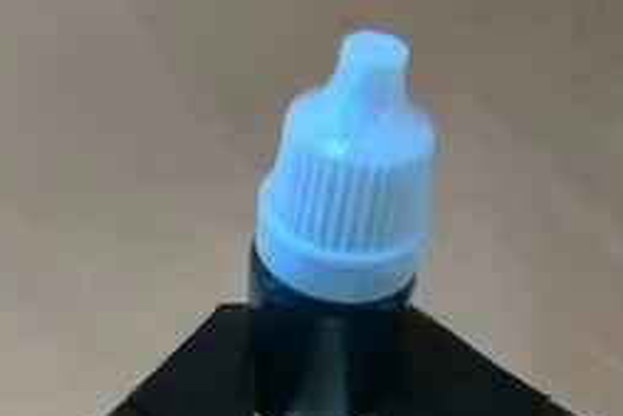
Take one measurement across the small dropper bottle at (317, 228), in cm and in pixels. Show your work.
Physical size ≈ 1.8 cm
Endpoints: (257, 213), (420, 254)
Apparent size = √((420 − 257)² + (254 − 213)²) = 168 px
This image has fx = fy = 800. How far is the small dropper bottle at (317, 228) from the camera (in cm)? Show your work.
Depth = focal length × physical size / apparent size = 800 × 1.8 / 168 = 8.6 cm
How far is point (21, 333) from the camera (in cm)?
13.9
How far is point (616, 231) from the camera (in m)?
0.116
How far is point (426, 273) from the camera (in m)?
0.124
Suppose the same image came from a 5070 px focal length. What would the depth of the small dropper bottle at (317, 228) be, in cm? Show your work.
Depth = focal length × physical size / apparent size = 5070 × 1.8 / 168 = 54.3 cm
